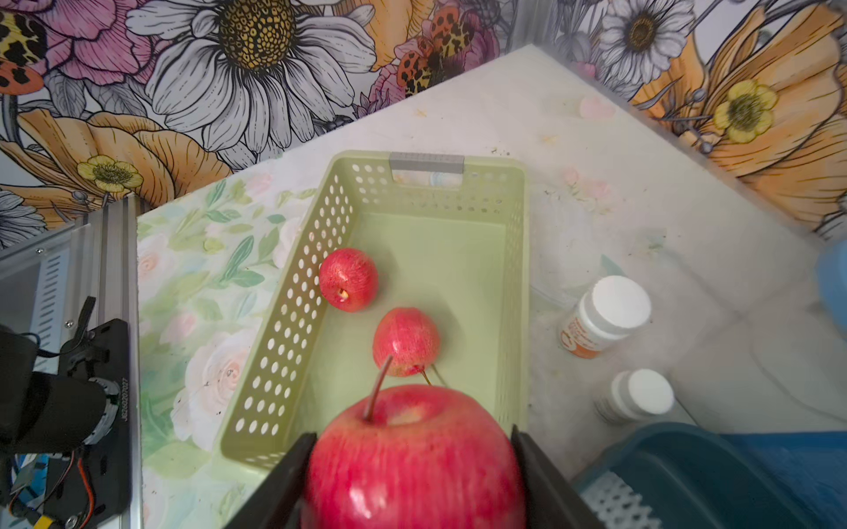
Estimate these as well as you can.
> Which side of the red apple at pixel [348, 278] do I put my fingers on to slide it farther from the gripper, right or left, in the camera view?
Right.
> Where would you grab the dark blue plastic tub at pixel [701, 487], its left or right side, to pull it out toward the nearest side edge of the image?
Right.
